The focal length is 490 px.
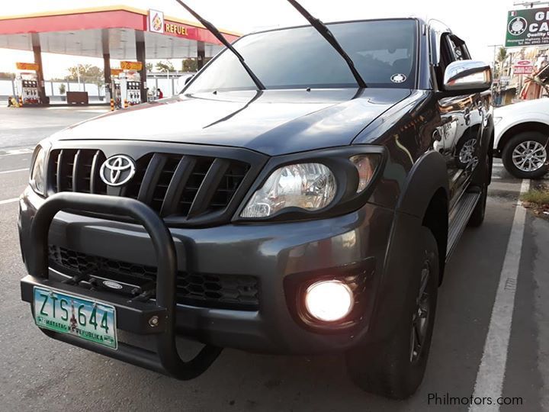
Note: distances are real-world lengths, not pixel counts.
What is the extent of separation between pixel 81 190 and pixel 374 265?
1.20 m

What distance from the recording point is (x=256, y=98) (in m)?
2.66

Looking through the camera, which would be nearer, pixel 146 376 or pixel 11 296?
pixel 146 376

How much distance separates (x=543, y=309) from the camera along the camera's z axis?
10.2 feet

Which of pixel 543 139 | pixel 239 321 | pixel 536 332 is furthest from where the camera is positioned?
pixel 543 139

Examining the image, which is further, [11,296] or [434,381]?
[11,296]

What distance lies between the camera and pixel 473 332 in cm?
282

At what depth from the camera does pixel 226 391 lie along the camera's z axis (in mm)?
2291

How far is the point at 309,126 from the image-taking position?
193 cm

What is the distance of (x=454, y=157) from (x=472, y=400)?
142 cm

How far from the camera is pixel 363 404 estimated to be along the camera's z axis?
2174 millimetres

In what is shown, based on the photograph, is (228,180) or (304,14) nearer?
(228,180)

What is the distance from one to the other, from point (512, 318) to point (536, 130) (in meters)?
5.48

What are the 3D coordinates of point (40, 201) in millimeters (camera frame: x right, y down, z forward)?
(-1004, -21, 2115)

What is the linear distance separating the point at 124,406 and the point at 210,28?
6.33ft

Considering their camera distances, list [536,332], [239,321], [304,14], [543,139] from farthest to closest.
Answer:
[543,139], [536,332], [304,14], [239,321]

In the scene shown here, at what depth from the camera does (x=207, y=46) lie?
1323 inches

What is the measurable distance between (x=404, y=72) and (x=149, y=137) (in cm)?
156

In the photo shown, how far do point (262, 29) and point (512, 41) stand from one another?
27268mm

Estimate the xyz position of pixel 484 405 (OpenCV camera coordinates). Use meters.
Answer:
(0.93, 0.88, 2.18)

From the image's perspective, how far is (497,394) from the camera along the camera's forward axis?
2252 millimetres

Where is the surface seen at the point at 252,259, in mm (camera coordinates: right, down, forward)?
(-74, 175, 1627)

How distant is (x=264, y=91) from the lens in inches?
113
